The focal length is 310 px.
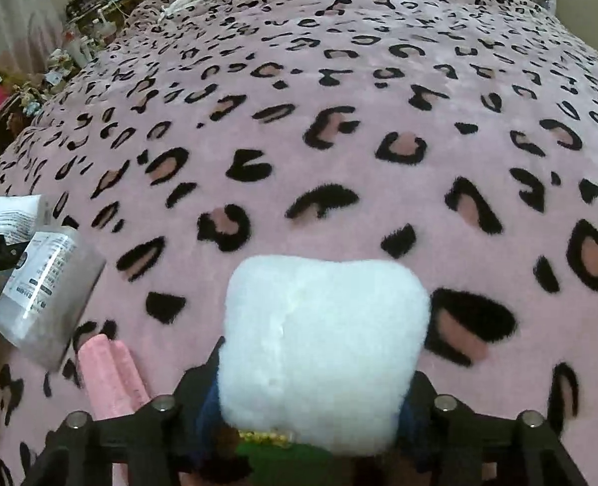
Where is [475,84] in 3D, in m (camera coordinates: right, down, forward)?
(0.145, -0.134, 0.200)

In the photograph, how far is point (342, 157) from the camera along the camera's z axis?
170 mm

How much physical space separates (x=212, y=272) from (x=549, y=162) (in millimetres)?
204

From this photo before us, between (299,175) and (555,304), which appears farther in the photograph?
(299,175)

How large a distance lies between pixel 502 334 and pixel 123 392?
0.147 m

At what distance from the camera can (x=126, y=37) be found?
2.490 feet

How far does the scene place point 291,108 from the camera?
210 mm

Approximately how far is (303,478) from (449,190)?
14.3 cm

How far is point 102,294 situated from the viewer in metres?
0.149

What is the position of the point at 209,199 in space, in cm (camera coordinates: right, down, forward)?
(-5.2, -2.5, 17.1)

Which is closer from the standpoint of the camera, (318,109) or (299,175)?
(299,175)

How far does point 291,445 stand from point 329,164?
13.9 centimetres

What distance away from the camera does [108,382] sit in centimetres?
9.3

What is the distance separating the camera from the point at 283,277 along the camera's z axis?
3.83 inches

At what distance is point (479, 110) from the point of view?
17.7 cm

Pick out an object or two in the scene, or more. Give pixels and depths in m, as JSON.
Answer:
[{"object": "pink tube", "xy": [110, 378], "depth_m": 0.095}, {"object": "white plush toy", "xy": [324, 345], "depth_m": 0.081}, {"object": "box", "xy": [47, 290], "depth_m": 0.125}]

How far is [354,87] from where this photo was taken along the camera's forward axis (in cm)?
21.5

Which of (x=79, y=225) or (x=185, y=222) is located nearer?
(x=185, y=222)
